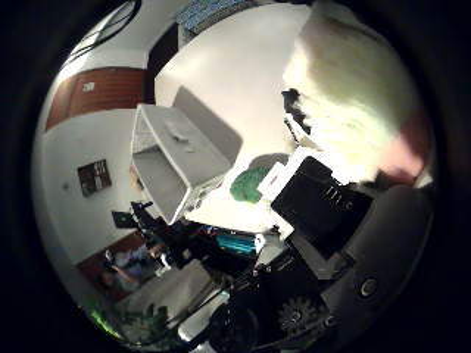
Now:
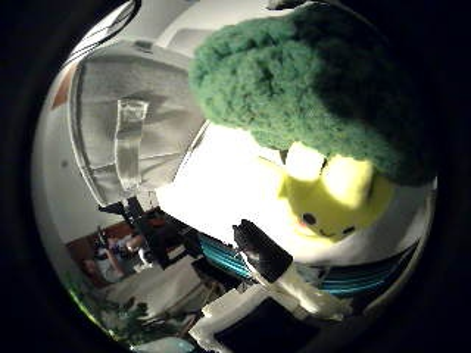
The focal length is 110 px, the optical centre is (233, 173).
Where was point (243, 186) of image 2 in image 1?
[241, 203]
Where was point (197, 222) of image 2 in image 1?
[219, 222]
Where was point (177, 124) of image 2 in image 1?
[214, 184]
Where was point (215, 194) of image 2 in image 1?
[229, 207]
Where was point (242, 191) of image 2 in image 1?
[241, 206]
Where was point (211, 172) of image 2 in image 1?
[226, 198]
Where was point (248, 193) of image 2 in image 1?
[243, 206]
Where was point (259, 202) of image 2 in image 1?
[248, 209]
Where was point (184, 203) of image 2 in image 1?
[210, 213]
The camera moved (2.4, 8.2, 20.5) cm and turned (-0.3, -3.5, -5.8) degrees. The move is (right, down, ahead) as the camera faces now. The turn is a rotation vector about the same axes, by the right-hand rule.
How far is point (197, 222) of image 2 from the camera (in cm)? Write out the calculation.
Same point in image 1: (219, 222)
Lens distortion: small
With the camera's turn undone = (219, 222) rotated by (0.3, 3.5, 5.8) degrees = (221, 220)
Shift in x = 221 - 197 = 24 px
Pixels from centre = 221 - 233 = -12 px
Depth = (focal length * move right - pixels from centre * move ahead) / shift = (110 * 2.4 - (-12) * 20.5) / 24 = (264 - (-246)) / 24 = 510 / 24 = 21.2 cm
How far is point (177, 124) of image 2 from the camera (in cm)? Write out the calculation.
Same point in image 1: (214, 184)
Lens distortion: too large to triangulate
Depth by eye ≈ 11.1 cm
